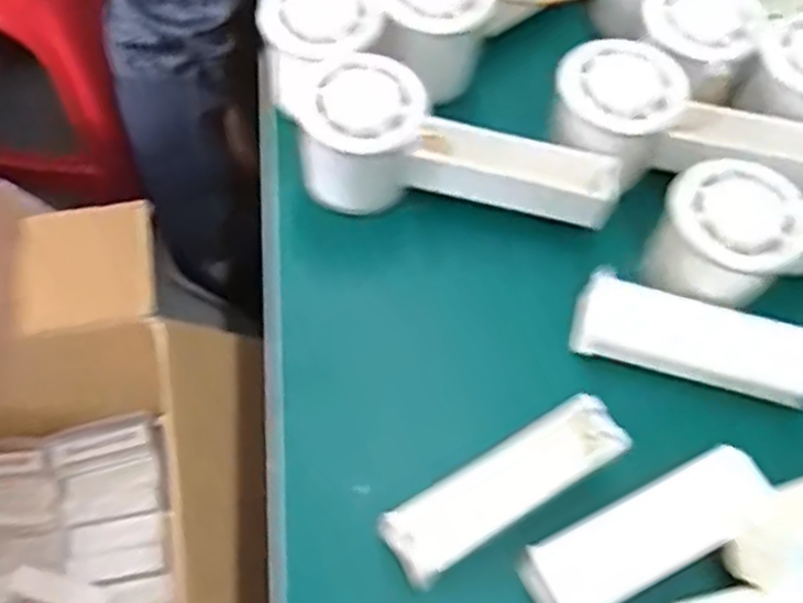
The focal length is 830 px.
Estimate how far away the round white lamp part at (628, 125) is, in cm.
41.3
